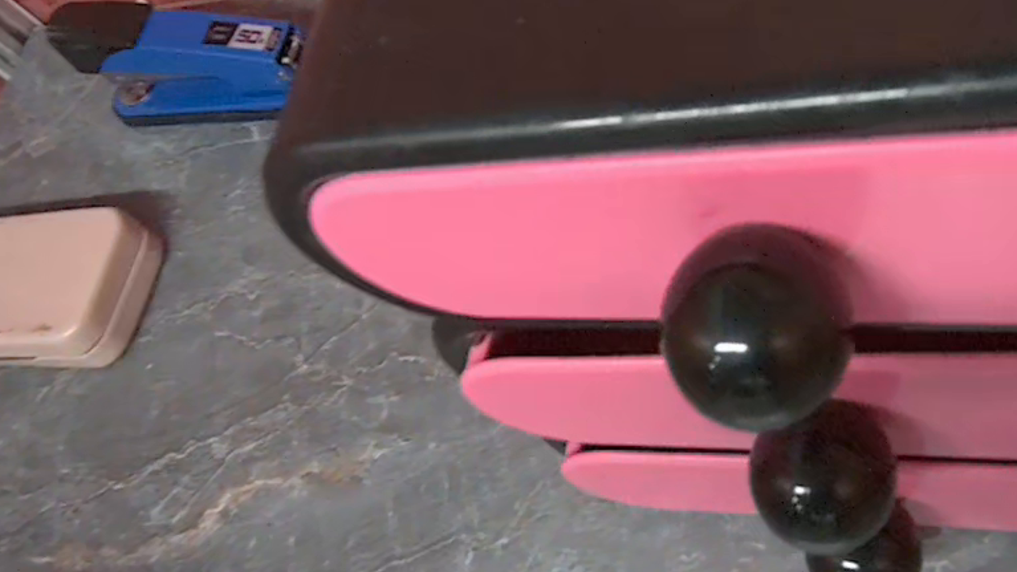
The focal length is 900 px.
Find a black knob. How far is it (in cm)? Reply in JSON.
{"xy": [753, 320], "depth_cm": 13.1}
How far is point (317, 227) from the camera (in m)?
0.168
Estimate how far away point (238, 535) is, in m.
0.363
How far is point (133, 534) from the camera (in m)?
0.386
